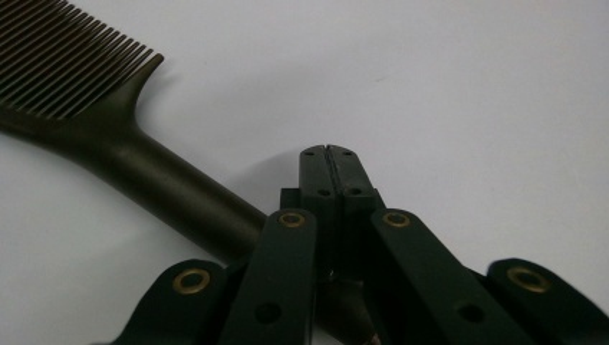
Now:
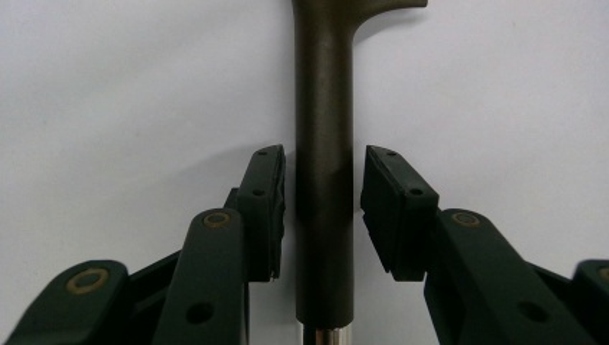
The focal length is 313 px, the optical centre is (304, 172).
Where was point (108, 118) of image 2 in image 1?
out of view
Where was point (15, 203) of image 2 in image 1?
out of view
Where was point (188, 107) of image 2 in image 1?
out of view
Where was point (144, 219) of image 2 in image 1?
out of view
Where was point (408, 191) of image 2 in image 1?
on the gripper
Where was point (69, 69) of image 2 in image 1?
out of view
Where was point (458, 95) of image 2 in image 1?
hidden
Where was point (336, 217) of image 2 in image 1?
moved
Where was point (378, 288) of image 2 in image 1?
out of view
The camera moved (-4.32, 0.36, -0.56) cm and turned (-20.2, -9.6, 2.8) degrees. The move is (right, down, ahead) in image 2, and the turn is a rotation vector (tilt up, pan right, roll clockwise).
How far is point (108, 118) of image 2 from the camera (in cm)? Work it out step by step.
Same point in image 1: out of view, so can't triangulate
Depth ≈ 10.9 cm
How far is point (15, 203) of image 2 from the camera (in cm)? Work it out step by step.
Same point in image 1: out of view, so can't triangulate
Depth ≈ 10.9 cm
